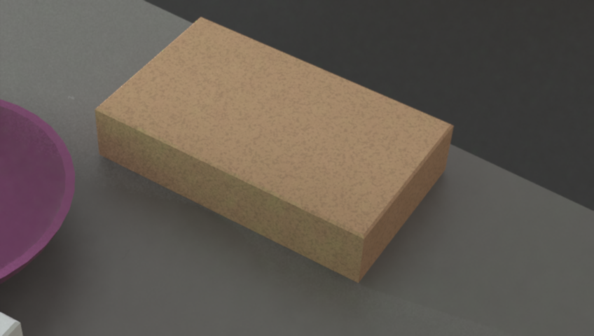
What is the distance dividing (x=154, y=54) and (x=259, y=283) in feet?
0.399

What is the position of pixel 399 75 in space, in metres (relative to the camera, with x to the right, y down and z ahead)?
(0.167, -0.151, 1.918)

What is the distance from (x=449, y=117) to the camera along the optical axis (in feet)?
6.071

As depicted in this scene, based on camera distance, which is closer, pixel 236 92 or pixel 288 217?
pixel 288 217

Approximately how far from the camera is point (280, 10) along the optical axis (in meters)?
2.025

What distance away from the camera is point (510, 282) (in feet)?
1.260

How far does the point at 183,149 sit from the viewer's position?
1.274 feet

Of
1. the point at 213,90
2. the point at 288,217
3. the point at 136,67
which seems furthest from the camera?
the point at 136,67

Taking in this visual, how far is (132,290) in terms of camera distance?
37.4 cm

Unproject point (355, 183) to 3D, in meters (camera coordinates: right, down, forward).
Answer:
(0.019, 0.005, 0.381)

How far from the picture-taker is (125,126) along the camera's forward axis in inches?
15.64

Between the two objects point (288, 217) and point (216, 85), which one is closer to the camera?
point (288, 217)

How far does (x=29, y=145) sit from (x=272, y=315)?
0.102m

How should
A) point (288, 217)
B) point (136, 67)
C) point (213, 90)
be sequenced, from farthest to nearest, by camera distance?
point (136, 67)
point (213, 90)
point (288, 217)

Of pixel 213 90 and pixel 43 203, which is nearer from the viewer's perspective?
pixel 43 203

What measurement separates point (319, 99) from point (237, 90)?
0.029 m

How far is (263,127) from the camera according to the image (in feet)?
1.305

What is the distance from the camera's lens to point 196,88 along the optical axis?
0.410 meters

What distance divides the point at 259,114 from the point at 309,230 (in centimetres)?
4.9

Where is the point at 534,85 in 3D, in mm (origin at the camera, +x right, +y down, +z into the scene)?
(386, -135, 1916)

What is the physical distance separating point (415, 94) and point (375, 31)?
0.167 meters

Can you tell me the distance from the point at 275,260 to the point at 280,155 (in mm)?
34

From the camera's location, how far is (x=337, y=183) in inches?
14.97
